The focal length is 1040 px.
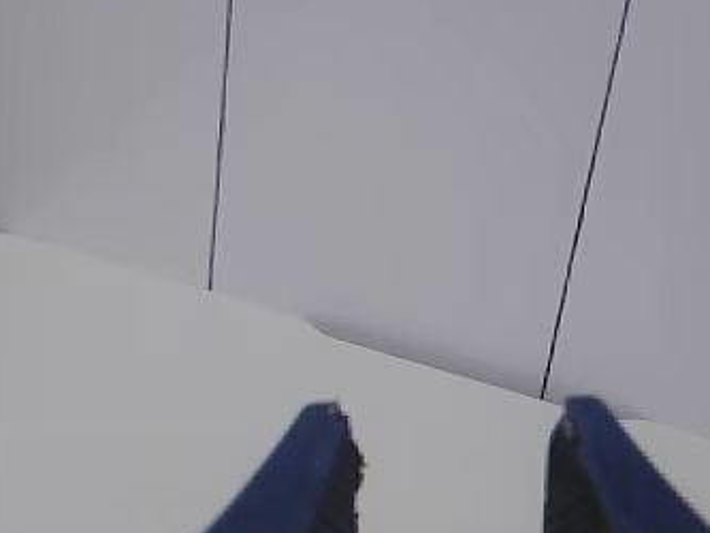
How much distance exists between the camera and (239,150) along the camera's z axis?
3.859 ft

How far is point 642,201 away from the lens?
998 mm

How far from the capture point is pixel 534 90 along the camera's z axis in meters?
1.000

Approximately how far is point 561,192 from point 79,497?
20.59 inches

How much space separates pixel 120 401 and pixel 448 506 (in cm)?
33.8

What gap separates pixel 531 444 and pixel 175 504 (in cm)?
35.1

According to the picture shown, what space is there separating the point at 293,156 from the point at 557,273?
0.315 meters

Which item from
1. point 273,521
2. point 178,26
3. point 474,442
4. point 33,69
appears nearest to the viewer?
point 273,521

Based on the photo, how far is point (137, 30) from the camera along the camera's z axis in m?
1.167

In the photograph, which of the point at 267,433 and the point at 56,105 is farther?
the point at 56,105

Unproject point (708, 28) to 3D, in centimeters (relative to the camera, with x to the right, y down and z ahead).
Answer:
(31.3, -21.1, 89.6)

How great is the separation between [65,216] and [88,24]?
0.827ft

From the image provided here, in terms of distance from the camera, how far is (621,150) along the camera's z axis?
0.983 meters

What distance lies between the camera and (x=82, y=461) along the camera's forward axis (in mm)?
965

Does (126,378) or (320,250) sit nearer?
(126,378)

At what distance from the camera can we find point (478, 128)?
3.423 feet

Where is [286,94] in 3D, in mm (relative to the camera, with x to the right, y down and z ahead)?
(-73, -184, 1121)

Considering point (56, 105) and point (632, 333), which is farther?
point (56, 105)

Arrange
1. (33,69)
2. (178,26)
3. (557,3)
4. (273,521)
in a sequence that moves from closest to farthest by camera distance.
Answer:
(273,521), (557,3), (178,26), (33,69)

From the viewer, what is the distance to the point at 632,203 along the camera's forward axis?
100.3cm

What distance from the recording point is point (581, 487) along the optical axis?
9.6cm

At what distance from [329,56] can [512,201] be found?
242mm

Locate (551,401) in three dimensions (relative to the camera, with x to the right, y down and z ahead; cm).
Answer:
(21.3, 14.7, 112.8)
